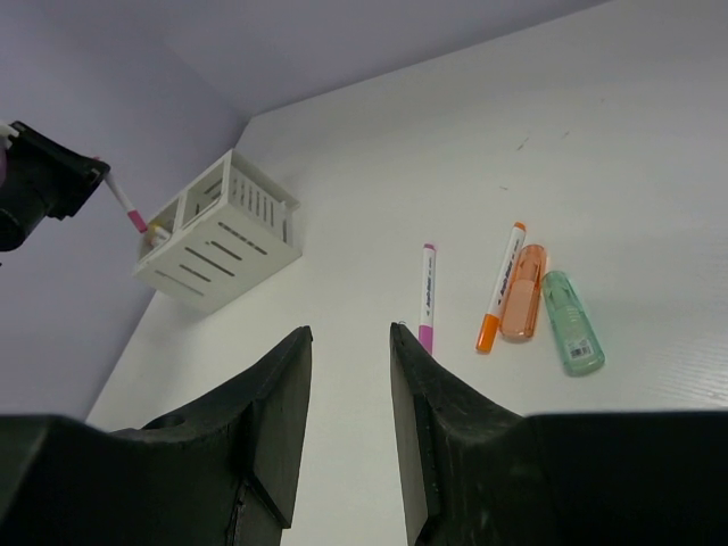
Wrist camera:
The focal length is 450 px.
Q1. Looking through the camera, how would the orange-ended pen at <491, 319> have to move, left/right, up/down and forward/back, to end up at the mint-green marker at <582, 355>? Use cm. Use signs: + is right and up and forward. Answer in JSON.
A1. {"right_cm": 4.5, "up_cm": -1.9, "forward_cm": -6.4}

Q2. depth check: moving the white organiser box at <229, 222> to the mint-green marker at <582, 355>, does it go closer to the camera or farther from it? Answer in JSON.
A2. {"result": "closer"}

Q3. To reach the mint-green marker at <582, 355>, which way would the magenta-ended pen at <425, 323> need to slide across the image, right or left? Answer in JSON.
A3. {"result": "right"}

Q4. Holding the camera still, in which sideways direction must the white organiser box at <229, 222> be moved to be centred in the image? Answer in JSON.
A4. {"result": "right"}

Q5. Does the white organiser box at <229, 222> measure over 10 centimetres across? Answer in JSON.
A5. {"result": true}

Q6. When the magenta-ended pen at <425, 323> is moved to the white organiser box at <229, 222>, is the motion up or down in the image? Answer in JSON.
A6. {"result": "up"}

